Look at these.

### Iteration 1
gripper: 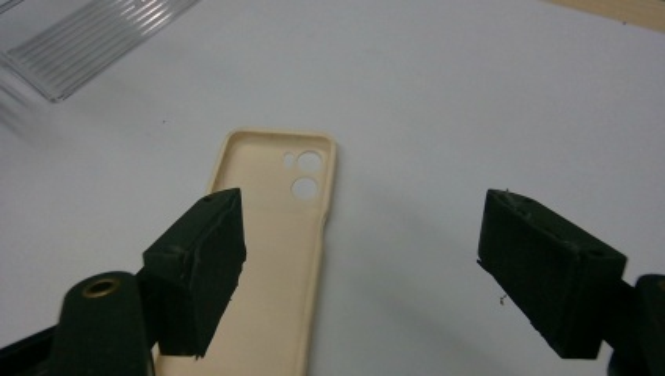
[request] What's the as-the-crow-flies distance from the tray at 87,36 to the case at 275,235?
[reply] about 27.9 centimeters

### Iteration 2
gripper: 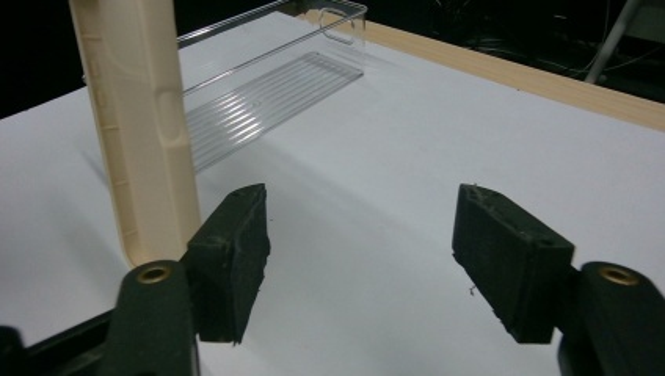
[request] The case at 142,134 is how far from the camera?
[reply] about 14.8 centimeters
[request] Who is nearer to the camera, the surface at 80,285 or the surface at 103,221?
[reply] the surface at 80,285
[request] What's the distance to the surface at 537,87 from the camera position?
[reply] about 38.9 centimeters

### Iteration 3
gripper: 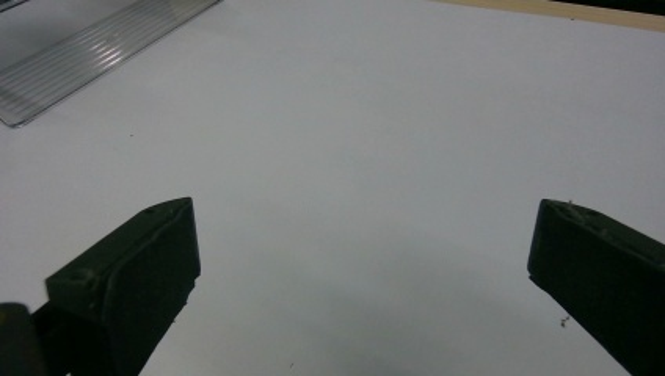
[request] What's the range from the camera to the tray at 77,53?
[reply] about 32.9 centimeters
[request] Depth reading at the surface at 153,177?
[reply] about 22.4 centimeters
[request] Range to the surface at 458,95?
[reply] about 25.4 centimeters
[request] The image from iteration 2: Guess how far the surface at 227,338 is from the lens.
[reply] about 7.1 centimeters
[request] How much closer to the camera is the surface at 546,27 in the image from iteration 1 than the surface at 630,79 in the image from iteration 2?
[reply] 114.1 centimeters
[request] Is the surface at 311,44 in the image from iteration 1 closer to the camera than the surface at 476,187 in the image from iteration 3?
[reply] no
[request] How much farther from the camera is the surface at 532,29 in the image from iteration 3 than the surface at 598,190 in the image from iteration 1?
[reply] 8.9 centimeters
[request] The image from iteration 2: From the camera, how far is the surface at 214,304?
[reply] about 7.0 centimeters
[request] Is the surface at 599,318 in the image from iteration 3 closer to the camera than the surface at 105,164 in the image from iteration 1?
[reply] yes
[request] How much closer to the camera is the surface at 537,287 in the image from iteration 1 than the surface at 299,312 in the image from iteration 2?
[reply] 13.4 centimeters
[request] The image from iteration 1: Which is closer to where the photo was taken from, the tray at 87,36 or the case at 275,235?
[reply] the case
